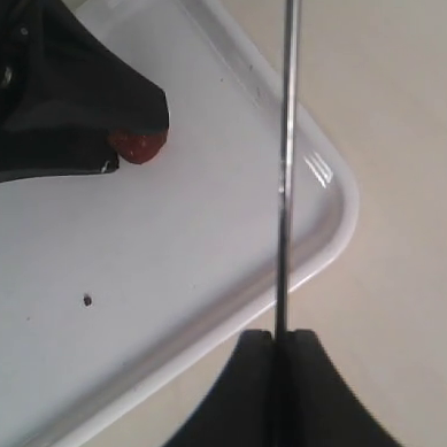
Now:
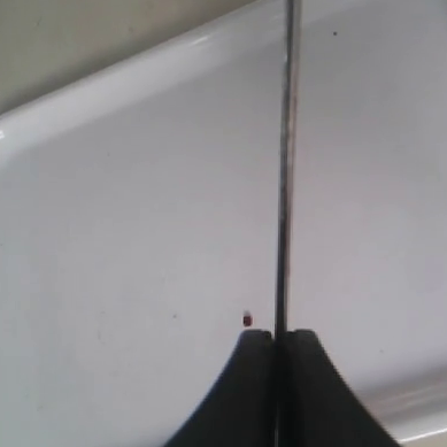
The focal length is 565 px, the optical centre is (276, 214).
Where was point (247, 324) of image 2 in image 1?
[87, 304]
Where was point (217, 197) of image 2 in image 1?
[42, 210]
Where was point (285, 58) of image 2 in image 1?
hidden
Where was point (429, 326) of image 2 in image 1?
[222, 256]
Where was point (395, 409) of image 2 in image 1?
[210, 323]
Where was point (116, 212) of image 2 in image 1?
out of view
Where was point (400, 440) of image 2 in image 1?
[216, 343]
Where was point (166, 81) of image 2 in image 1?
out of view
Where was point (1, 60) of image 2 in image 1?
out of view
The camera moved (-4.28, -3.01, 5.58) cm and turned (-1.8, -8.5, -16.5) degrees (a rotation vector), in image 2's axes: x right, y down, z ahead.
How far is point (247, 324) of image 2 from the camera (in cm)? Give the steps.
In image 1: (87, 304)
Lens distortion: small
Without the rotation = (87, 304) rotated by (1.8, 8.5, 16.5) degrees = (162, 240)
Shift in x = 162 - 247 = -85 px
Pixels from centre = 162 - 276 = -114 px
Depth = (focal length · move right - pixels from centre · move ahead) / shift = (565 · (-4.28) - (-114) · 5.58) / (-85) = (-2418.2 - (-636.12)) / (-85) = -1782.08 / (-85) = 21.0 cm
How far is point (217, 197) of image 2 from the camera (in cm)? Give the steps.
In image 1: (42, 210)
Lens distortion: small
Without the rotation = (42, 210) rotated by (1.8, 8.5, 16.5) degrees = (146, 141)
Shift in x = 146 - 217 = -71 px
Pixels from centre = 146 - 276 = -130 px
Depth = (focal length · move right - pixels from centre · move ahead) / shift = (565 · (-4.28) - (-130) · 5.58) / (-71) = (-2418.2 - (-725.4)) / (-71) = -1692.8 / (-71) = 23.8 cm
